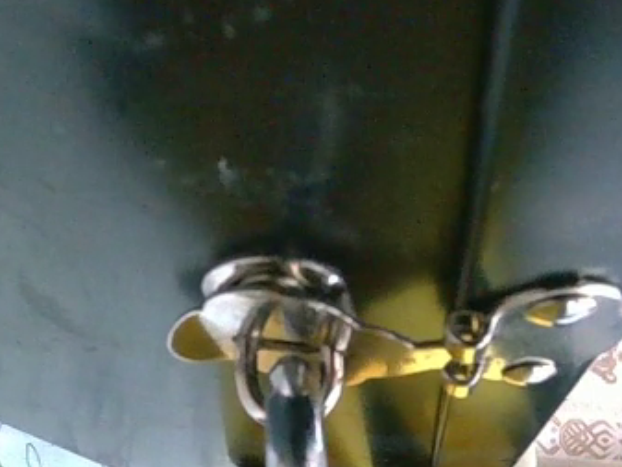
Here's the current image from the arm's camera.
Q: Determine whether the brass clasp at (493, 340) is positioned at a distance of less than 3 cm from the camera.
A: No
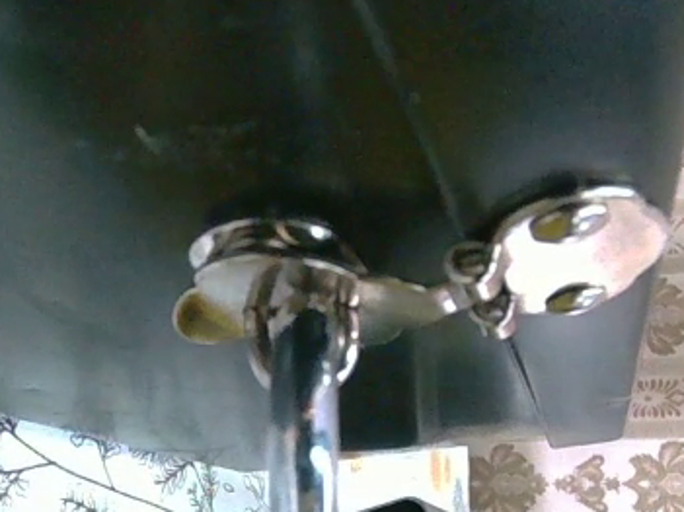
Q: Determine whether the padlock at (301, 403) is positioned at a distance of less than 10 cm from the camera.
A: Yes
